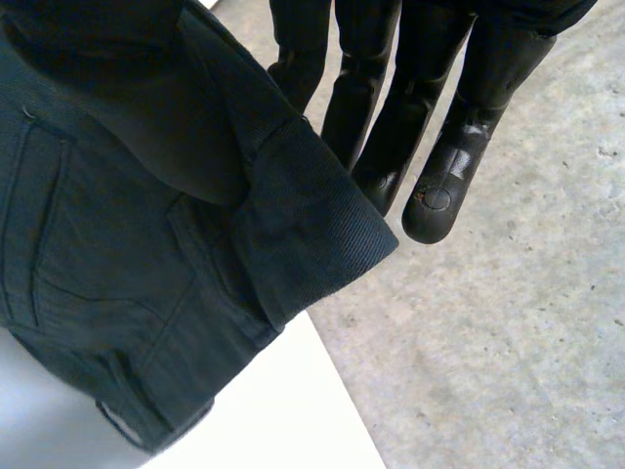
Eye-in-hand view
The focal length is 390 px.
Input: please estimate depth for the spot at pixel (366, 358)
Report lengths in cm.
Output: 71.8 cm.
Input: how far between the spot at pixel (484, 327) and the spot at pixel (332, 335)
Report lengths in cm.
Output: 27.5 cm.
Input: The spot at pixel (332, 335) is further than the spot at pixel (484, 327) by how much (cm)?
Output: 11.6 cm.
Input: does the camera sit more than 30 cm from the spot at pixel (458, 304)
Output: Yes.
